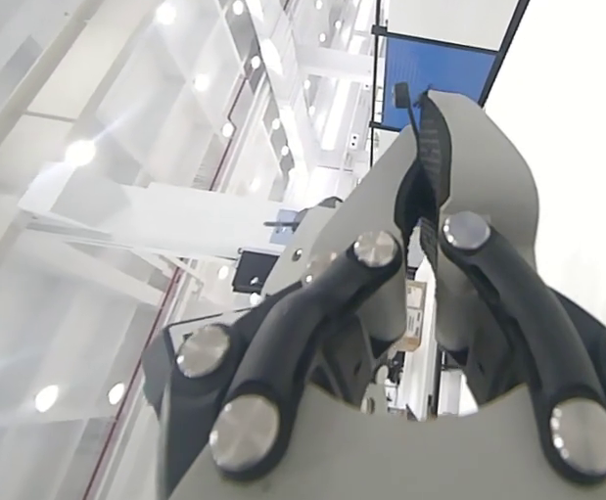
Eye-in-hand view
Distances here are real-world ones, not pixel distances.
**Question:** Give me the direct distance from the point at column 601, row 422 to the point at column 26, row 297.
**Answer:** approximately 6.08m

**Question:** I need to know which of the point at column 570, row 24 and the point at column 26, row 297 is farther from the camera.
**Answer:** the point at column 26, row 297

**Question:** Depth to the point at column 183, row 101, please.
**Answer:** approximately 6.02m

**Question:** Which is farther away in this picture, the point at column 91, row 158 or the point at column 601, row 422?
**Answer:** the point at column 91, row 158

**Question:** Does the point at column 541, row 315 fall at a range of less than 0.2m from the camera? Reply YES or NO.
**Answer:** YES

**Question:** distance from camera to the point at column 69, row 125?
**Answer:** approximately 4.87m

